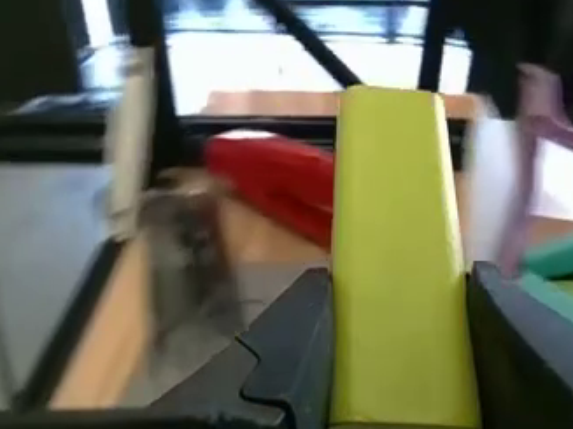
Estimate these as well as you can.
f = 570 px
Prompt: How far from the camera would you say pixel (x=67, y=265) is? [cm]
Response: That's 40.2 cm.

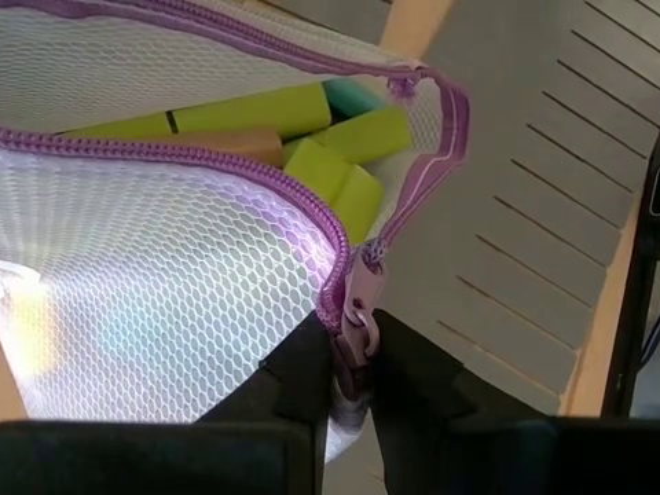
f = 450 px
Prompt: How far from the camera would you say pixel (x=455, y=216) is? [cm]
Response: That's 30.1 cm.

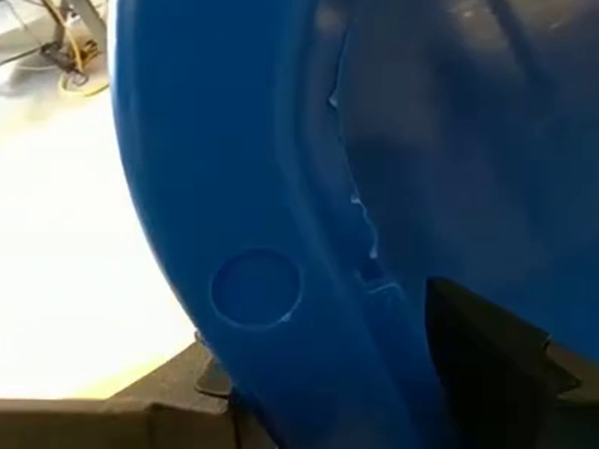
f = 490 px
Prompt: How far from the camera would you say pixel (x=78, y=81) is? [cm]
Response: That's 268.9 cm.

